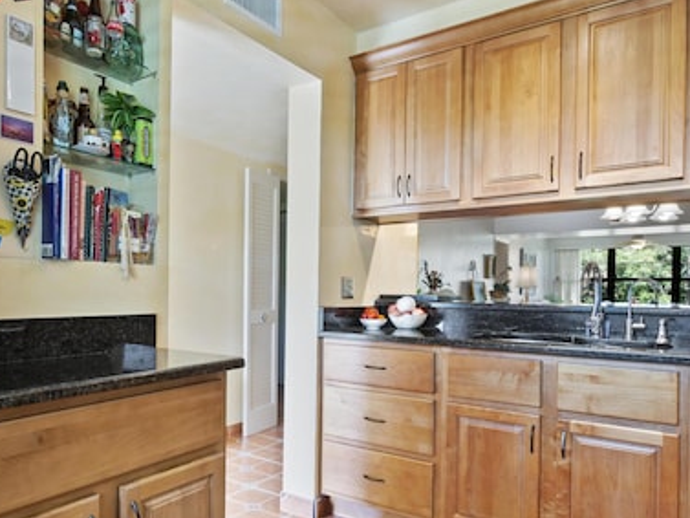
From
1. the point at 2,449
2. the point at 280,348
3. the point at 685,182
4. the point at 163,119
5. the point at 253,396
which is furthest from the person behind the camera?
the point at 280,348

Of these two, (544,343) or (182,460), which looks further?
(544,343)

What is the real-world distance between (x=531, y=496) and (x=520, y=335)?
786mm

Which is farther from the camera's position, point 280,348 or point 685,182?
point 280,348

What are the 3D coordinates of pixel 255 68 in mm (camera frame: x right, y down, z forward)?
(-463, -947, 2710)

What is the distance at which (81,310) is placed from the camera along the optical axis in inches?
62.1

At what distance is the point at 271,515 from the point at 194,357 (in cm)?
146

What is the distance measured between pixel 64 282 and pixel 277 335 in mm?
3164

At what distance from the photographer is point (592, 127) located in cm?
236

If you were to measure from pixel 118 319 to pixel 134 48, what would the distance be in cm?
90

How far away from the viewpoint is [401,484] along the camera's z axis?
7.83 feet

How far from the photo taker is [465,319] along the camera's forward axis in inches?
113

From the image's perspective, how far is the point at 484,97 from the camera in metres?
2.60

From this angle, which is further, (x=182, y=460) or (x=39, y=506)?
(x=182, y=460)

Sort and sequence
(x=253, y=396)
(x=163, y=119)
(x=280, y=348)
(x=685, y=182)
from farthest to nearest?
1. (x=280, y=348)
2. (x=253, y=396)
3. (x=685, y=182)
4. (x=163, y=119)

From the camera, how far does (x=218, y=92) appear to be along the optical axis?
3.28m

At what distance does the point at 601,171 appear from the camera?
2.34m

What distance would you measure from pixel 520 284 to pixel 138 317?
1.91 metres

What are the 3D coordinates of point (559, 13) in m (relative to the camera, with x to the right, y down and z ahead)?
(0.90, -1.03, 2.45)

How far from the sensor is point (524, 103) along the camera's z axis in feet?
8.23

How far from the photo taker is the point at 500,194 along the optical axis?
2539mm

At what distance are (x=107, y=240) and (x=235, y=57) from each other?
149 cm

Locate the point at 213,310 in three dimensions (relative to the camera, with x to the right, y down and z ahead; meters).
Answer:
(-0.99, 0.39, 3.84)
